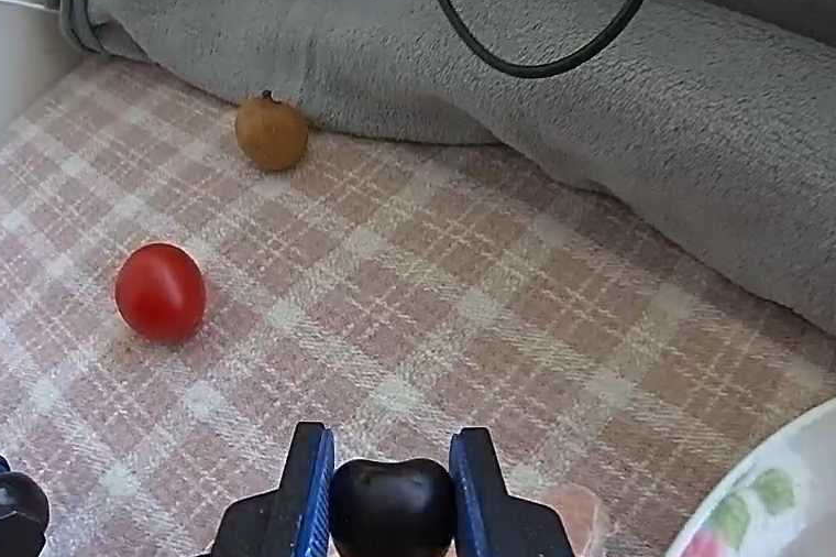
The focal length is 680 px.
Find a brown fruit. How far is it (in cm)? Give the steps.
Pixel: (271, 133)
Edge pixels: (241, 102), (299, 160)
Apparent size = sqrt((299 - 241)**2 + (160 - 102)**2) = 82 px
Actual size ~ 3.2 cm
Depth = focal length * actual size / apparent size = 680 * 3.2 / 82 = 26.5 cm
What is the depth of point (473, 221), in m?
0.230
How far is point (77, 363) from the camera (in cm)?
22.6
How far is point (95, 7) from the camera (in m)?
0.298
